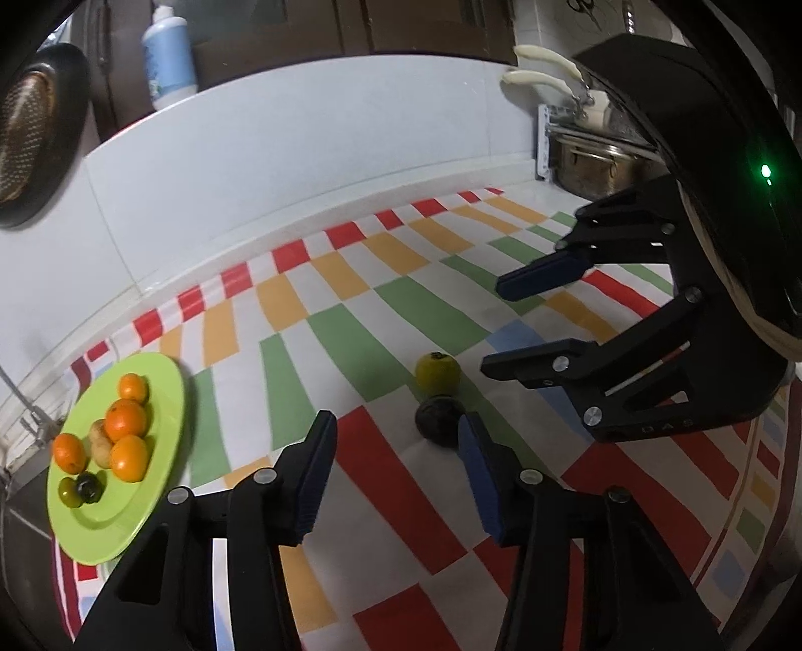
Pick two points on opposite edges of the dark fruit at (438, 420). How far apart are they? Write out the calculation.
Physical size ≈ 2.7 cm
Endpoints: (433, 442), (444, 395)
Size in pixels = sqrt((444 - 433)^2 + (442 - 395)^2) = 48 px
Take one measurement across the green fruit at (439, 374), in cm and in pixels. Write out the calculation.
Physical size ≈ 2.8 cm
Endpoints: (415, 374), (460, 374)
Size in pixels = 460 - 415 = 45 px
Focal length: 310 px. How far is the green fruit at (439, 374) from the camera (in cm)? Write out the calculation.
Depth = focal length * physical size / size in pixels = 310 * 2.8 / 45 = 19.3 cm
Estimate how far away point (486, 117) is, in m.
0.412
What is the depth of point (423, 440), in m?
0.171
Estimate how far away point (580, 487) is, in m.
0.133
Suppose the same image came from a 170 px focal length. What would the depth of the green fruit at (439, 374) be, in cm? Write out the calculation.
Depth = focal length * physical size / size in pixels = 170 * 2.8 / 45 = 10.6 cm
